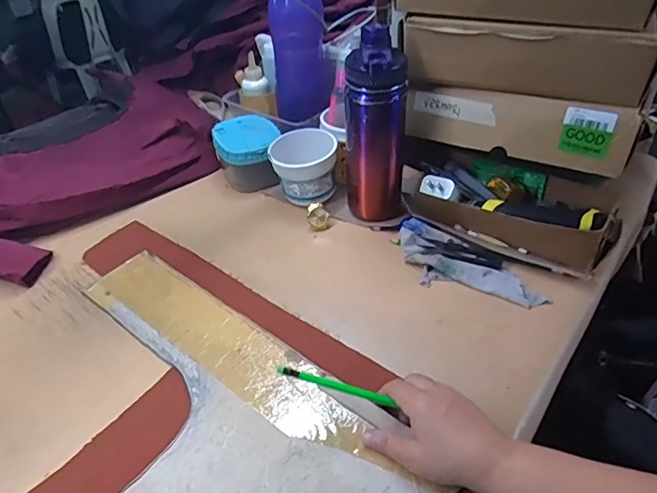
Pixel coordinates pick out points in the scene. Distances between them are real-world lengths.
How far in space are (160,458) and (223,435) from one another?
0.180ft

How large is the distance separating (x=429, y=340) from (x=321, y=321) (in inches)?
4.59

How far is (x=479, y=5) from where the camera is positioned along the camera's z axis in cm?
56.6

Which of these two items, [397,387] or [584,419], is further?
[584,419]

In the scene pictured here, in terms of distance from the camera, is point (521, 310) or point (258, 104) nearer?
point (521, 310)

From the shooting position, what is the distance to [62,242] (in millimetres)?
665

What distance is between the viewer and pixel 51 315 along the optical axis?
0.568 m

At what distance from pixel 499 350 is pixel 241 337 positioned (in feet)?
0.864

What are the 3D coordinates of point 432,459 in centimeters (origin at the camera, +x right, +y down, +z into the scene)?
(8.0, 16.4, 38.6)

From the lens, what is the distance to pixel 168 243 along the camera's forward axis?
65.1cm

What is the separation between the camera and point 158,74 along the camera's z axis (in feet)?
3.175

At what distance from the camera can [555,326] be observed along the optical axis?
1.687 ft

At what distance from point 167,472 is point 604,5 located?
0.591 m

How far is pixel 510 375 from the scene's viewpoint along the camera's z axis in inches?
18.73

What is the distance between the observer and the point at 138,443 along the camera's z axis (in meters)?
0.444

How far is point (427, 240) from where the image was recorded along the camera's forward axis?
61.5 centimetres

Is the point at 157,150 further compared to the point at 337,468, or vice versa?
the point at 157,150

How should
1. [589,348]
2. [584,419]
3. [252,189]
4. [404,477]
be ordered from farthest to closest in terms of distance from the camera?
[252,189], [589,348], [584,419], [404,477]

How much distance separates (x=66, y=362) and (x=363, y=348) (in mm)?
309

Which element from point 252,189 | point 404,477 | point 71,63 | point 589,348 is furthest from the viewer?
point 71,63

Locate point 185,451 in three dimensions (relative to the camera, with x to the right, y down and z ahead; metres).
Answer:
(-0.123, 0.177, 0.433)

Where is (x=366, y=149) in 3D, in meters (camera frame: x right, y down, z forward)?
(0.047, -0.119, 0.615)

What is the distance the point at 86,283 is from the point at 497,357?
1.560 ft
